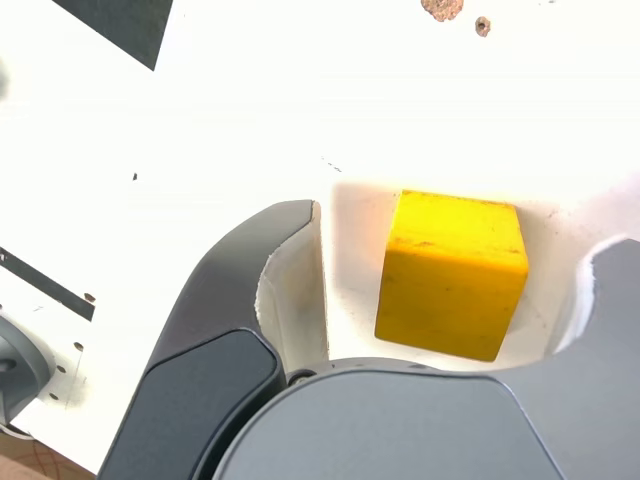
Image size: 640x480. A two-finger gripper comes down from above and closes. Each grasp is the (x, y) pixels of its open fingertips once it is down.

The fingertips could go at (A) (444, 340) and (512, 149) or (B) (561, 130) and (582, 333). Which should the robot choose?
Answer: A

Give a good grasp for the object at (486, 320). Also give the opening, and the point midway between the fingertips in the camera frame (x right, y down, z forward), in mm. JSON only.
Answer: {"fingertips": [[365, 243], [535, 271]], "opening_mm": 63, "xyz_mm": [49, 6, 148]}

